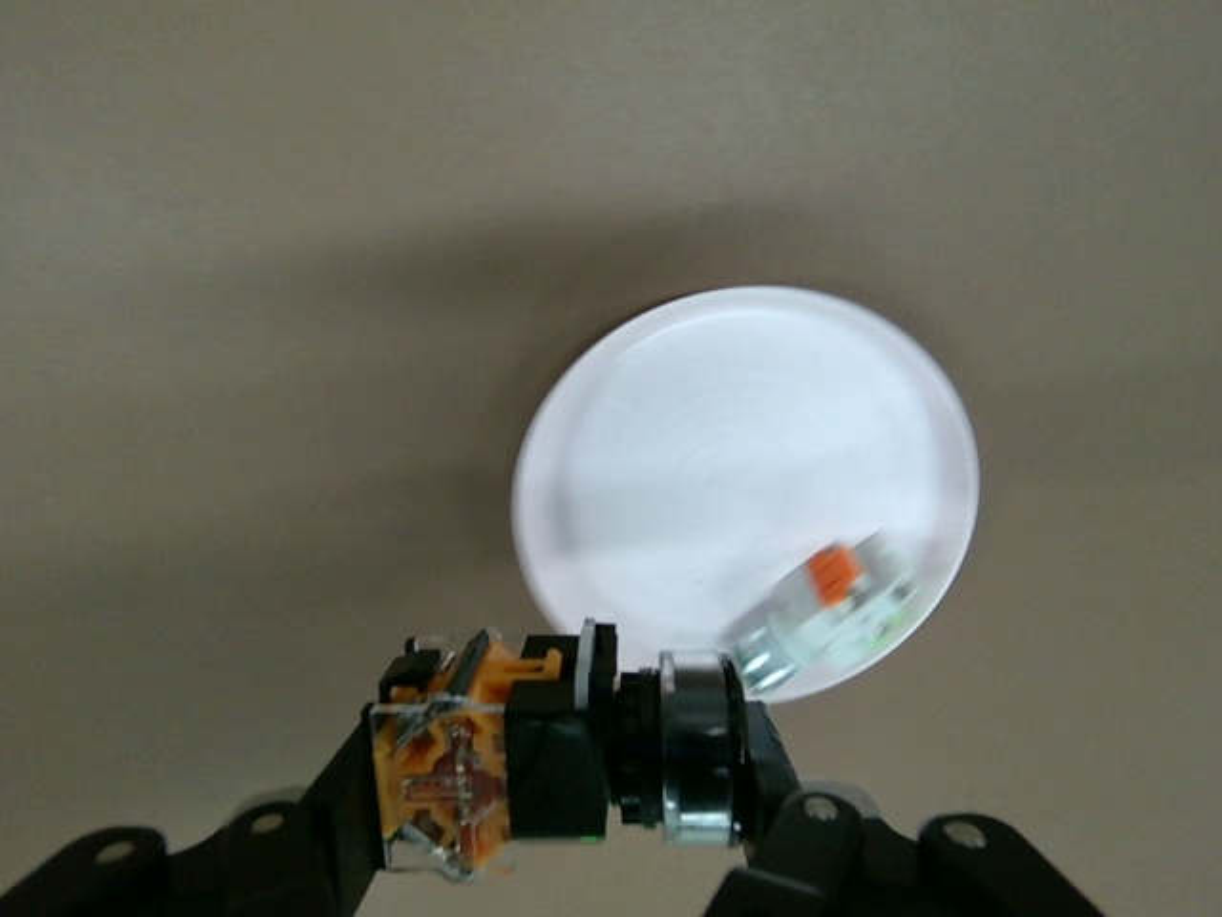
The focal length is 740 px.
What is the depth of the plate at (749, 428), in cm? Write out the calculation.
Physical span ≈ 18.6 cm
Edges: (526, 441), (971, 532)
Span in pixels = √((971 − 526)² + (532 − 441)²) = 454 px
Depth = focal length × physical span ÷ span in pixels = 740 × 18.6 ÷ 454 = 30.3 cm
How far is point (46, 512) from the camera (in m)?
0.329
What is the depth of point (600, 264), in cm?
28.4
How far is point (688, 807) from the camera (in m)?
0.127
